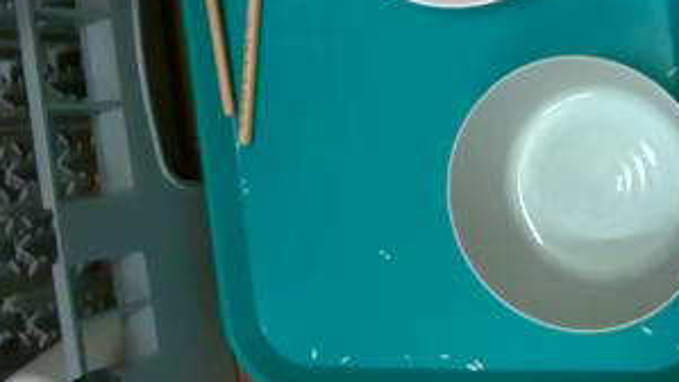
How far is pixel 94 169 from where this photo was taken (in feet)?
1.470

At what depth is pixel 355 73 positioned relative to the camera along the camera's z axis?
1.369 ft

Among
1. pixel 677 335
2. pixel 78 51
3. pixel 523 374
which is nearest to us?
pixel 677 335

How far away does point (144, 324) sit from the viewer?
45.6 cm

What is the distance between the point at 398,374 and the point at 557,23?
0.211 metres

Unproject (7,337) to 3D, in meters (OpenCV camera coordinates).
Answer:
(-0.231, 0.103, 0.587)

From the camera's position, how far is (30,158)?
0.563 m

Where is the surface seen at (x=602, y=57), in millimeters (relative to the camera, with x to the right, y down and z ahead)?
(113, -57, 302)

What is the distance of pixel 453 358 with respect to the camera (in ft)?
1.315

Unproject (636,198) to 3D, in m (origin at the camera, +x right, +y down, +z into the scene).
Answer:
(0.139, 0.004, 0.329)

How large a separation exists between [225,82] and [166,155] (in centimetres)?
5.7

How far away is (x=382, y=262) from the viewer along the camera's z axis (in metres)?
0.421

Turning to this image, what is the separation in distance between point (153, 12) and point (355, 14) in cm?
13.5

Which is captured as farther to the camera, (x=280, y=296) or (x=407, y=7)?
(x=280, y=296)

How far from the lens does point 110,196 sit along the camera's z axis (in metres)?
0.445

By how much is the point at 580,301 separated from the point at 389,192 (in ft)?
0.415

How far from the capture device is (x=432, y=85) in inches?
15.33

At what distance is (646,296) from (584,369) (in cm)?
6.4

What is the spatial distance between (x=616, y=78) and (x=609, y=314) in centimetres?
10.6

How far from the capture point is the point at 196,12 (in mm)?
468

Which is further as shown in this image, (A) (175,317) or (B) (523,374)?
(A) (175,317)

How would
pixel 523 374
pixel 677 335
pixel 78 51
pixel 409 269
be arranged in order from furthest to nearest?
pixel 78 51 → pixel 409 269 → pixel 523 374 → pixel 677 335
